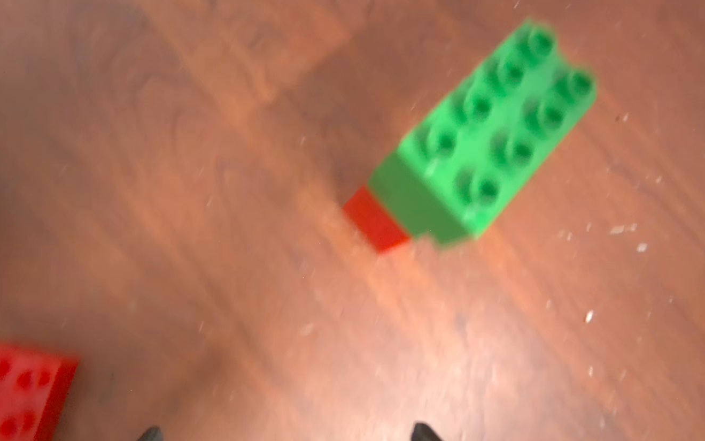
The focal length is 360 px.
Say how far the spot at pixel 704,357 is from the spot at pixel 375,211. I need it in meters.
Just about 0.214 m.
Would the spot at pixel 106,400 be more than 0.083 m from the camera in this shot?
Yes
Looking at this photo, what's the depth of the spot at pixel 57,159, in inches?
About 6.2 in from the camera.
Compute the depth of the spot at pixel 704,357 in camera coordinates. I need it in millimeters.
240 mm.
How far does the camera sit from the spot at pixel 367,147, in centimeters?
Estimated at 20.9 cm.
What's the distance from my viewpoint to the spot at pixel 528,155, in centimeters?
The spot at pixel 528,155 sits about 10.9 cm away.
